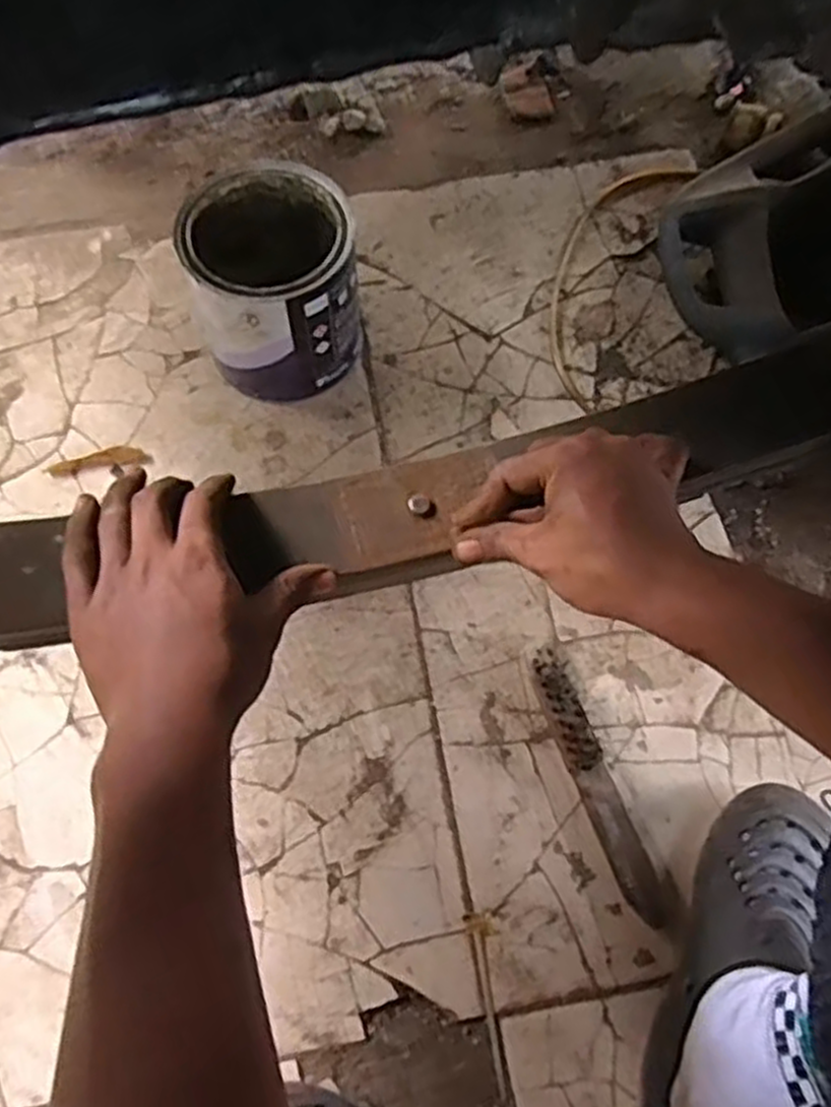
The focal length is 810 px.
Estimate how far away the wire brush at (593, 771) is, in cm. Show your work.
Edges: (534, 653), (668, 929)
Actual span parallel to the image plane: about 25.0 cm
Span in pixels = sqrt((668 - 534)^2 + (929 - 653)^2) = 307 px
Depth = focal length * actual span / span in pixels = 810 * 25.0 / 307 = 66.0 cm
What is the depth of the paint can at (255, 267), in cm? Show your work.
Edges: (267, 161), (267, 402)
Actual span parallel to the image plane: about 22.3 cm
Span in pixels = 402 - 161 = 241 px
Depth = focal length * actual span / span in pixels = 810 * 22.3 / 241 = 75.0 cm
